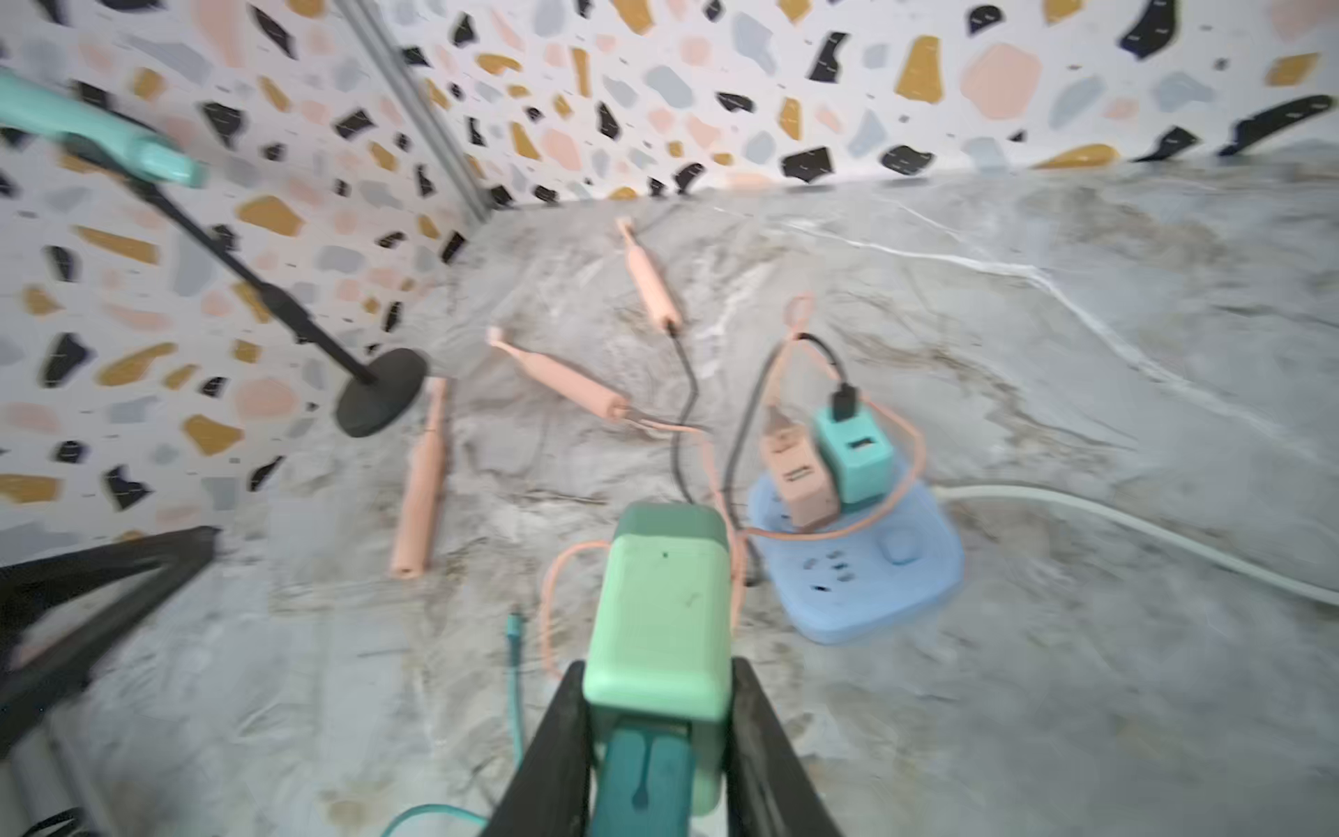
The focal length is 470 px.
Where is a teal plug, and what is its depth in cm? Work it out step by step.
Location: (858, 451)
Edge pixels: (844, 420), (877, 498)
Apparent size = √((877 - 844)² + (498 - 420)²) = 85 px
True size ≈ 4.5 cm
Depth = focal length · true size / apparent size = 470 · 4.5 / 85 = 24.9 cm
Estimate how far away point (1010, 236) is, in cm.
37.9
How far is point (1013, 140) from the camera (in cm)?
43.0
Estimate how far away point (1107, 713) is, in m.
0.21
